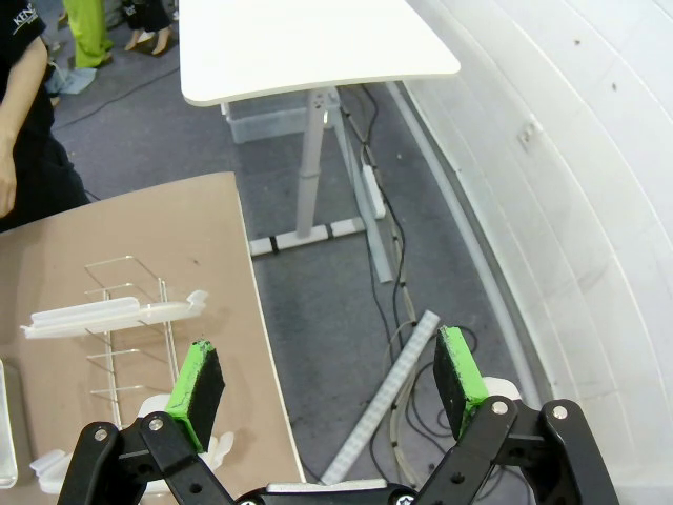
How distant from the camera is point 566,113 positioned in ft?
2.965

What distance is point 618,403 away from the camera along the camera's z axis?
0.889m

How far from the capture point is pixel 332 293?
1441 millimetres

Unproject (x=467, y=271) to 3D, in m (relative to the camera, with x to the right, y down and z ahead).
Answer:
(0.535, 0.060, 1.548)

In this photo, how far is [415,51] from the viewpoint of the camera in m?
0.797

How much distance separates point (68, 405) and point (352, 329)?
3.540ft

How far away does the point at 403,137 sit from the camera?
1.877m

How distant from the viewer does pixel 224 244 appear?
521 millimetres

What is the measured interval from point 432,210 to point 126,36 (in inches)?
98.49

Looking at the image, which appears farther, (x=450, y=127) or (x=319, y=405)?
(x=450, y=127)

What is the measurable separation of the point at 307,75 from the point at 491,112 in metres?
0.811

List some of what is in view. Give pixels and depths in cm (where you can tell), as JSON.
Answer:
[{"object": "lid", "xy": [110, 312], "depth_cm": 32.7}, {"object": "wire rack", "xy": [109, 354]}]

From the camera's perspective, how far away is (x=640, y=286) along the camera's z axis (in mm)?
780

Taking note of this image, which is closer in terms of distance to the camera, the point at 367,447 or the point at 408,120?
the point at 367,447

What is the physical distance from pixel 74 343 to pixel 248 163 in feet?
4.649

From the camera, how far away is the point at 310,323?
53.99 inches

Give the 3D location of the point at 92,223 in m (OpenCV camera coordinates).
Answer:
(-0.389, -0.053, 0.508)

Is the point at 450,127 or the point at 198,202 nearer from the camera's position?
the point at 198,202
